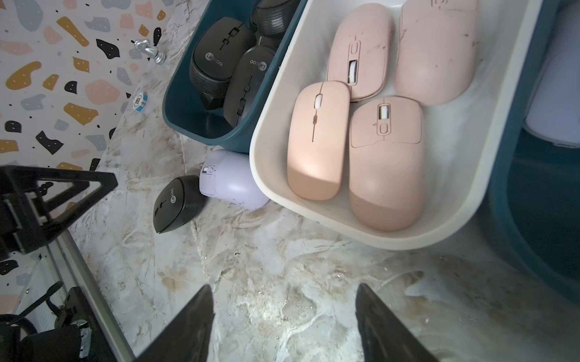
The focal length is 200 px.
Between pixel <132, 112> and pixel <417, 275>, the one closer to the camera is pixel <417, 275>.
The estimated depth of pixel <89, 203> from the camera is 20.2cm.
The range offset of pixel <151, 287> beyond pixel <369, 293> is 19.9cm.
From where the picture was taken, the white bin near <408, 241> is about 11.6cm away.
